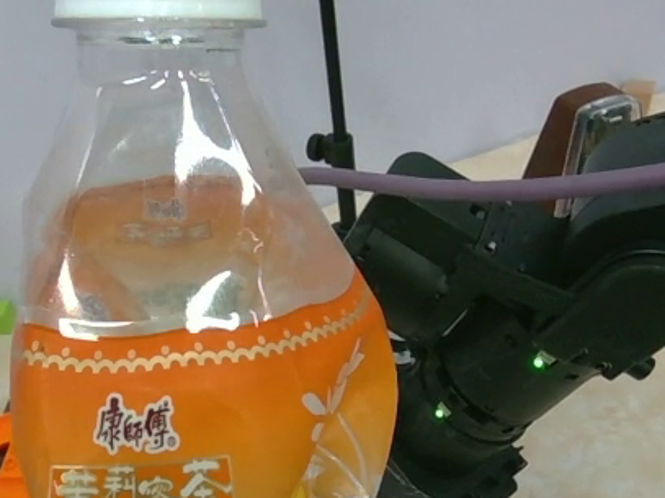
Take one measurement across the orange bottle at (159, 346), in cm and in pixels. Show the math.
True size ≈ 5.2 cm
Endpoints: (15, 346), (388, 346)
Apparent size = 388 - 15 = 373 px
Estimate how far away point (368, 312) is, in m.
0.103
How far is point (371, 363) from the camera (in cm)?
10.1
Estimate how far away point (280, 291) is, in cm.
9.2
